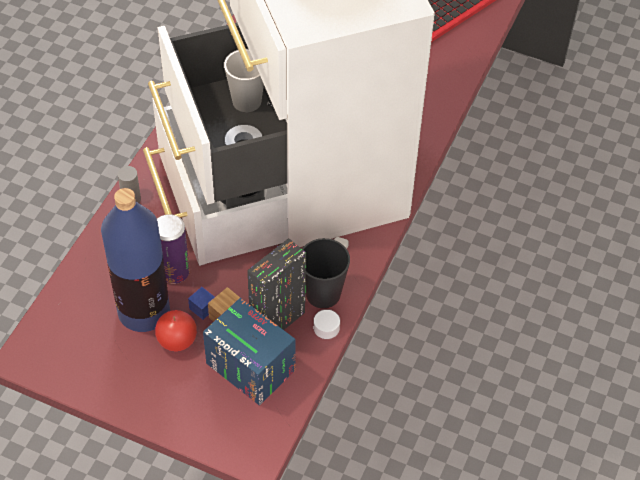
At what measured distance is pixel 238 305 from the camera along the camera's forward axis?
207.9 centimetres

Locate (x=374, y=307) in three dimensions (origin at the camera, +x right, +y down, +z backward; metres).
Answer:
(0.135, 0.168, -3.234)

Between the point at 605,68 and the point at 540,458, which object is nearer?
the point at 540,458

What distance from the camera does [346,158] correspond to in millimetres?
2116

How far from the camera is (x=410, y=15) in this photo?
1912 mm

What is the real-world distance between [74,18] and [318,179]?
74.80 inches

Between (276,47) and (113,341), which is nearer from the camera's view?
(276,47)

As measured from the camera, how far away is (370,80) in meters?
1.982

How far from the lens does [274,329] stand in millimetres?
2054

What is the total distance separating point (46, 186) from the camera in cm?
344.0

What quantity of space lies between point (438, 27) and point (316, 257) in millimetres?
639

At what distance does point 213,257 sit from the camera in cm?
223.3

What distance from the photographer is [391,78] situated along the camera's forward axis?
1995mm

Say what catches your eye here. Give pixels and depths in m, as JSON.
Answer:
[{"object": "box", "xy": [249, 351], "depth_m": 2.030}, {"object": "can", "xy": [174, 248], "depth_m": 2.136}]

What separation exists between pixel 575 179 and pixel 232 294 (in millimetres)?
1585

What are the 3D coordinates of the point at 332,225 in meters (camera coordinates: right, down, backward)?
(0.022, -0.025, -2.253)

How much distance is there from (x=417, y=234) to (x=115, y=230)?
1511 mm

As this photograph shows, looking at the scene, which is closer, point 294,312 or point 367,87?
point 367,87
